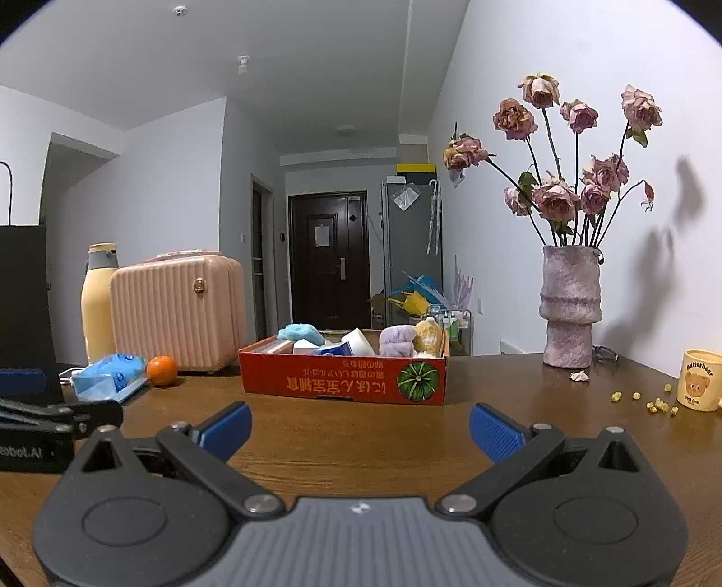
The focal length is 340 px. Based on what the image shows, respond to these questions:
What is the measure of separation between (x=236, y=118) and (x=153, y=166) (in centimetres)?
97.6

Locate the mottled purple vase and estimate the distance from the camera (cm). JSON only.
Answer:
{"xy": [571, 303], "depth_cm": 55.0}

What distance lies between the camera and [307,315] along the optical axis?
5.11m

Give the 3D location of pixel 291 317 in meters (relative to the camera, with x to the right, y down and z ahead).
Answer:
(-1.075, -0.137, 5.050)

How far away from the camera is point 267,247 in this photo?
13.694 ft

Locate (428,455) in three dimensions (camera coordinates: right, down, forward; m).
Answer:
(0.070, 0.137, 0.333)

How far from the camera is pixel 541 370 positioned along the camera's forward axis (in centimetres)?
58.6

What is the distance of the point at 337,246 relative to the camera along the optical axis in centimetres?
492.4

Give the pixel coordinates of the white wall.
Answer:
(587,54)

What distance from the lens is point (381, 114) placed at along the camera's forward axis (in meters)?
3.26

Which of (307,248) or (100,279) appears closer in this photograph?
(100,279)

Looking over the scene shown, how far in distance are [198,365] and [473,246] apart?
1883mm

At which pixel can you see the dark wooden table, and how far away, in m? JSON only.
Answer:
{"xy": [361, 434], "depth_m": 0.393}

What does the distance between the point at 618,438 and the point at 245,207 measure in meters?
3.71

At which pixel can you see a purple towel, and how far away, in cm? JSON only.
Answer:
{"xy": [397, 340], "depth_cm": 50.5}

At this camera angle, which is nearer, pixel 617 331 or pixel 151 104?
pixel 617 331

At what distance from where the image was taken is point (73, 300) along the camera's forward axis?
2.83m

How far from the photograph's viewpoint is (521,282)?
133.6 centimetres

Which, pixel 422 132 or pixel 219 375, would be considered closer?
pixel 219 375

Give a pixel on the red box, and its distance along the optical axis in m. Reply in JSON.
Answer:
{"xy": [343, 379], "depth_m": 0.489}

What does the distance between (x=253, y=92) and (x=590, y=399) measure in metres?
3.44

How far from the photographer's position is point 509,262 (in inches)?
57.16
